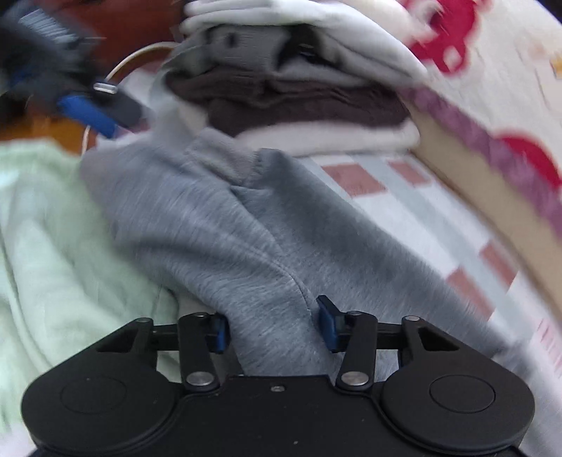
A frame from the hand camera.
How far off is the checked sheet seen at (x=415, y=210) from the pale green cloth seen at (x=52, y=229)? Answer: 412 mm
Pixel (x=146, y=280) vs the pale green cloth seen at (x=52, y=229), which is nearer the lens? Answer: pixel (x=146, y=280)
Give the depth of the checked sheet seen at (x=415, y=210) relative to the camera. Answer: 302 mm
